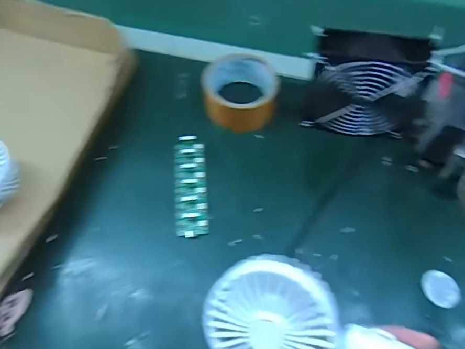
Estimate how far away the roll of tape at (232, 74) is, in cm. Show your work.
Opposite edges: (201, 87), (280, 87)
Actual size: about 10.0 cm
Size in the image = 280 - 201 = 79 px
Focal length: about 360 px
Depth = focal length * actual size / size in the image = 360 * 10.0 / 79 = 45.6 cm
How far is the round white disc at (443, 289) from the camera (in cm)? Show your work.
Opposite edges: (421, 289), (460, 289)
Actual size: about 3.8 cm
Size in the image = 460 - 421 = 39 px
Depth = focal length * actual size / size in the image = 360 * 3.8 / 39 = 35.1 cm
